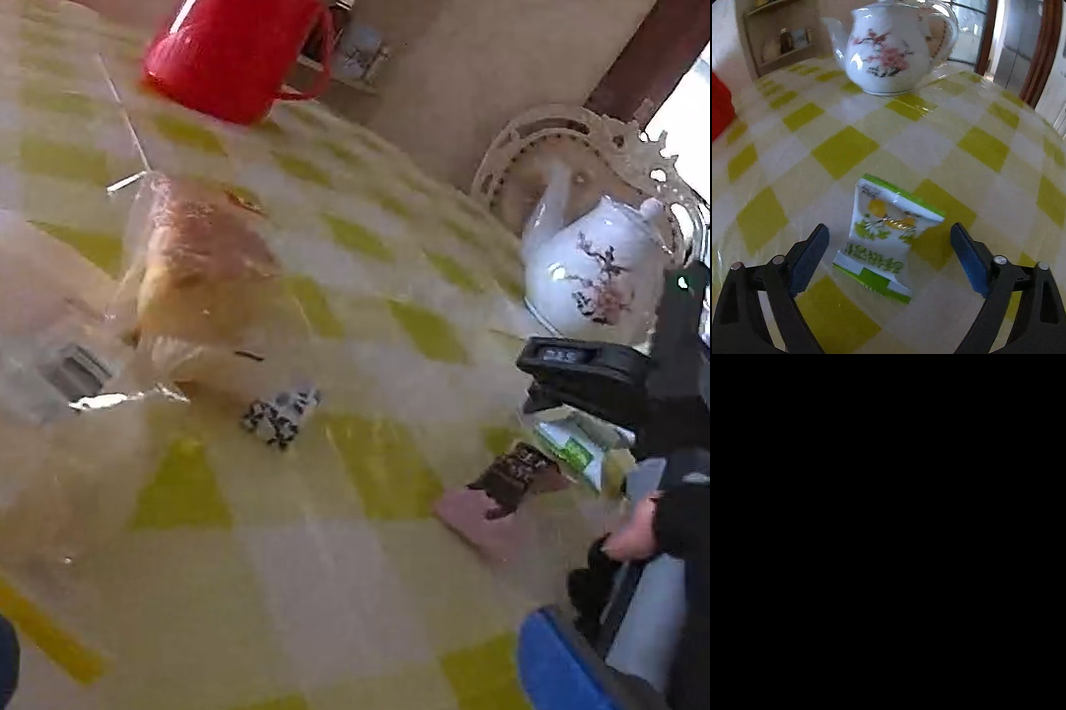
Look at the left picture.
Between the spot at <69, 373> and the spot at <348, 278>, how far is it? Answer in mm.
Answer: Approximately 272 mm
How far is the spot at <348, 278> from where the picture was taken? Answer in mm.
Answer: Approximately 384 mm
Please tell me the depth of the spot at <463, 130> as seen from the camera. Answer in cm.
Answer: Approximately 134.6 cm
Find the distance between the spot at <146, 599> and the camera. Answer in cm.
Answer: Approximately 14.1 cm
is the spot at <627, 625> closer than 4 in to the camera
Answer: No
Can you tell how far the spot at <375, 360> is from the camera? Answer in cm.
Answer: Approximately 31.7 cm
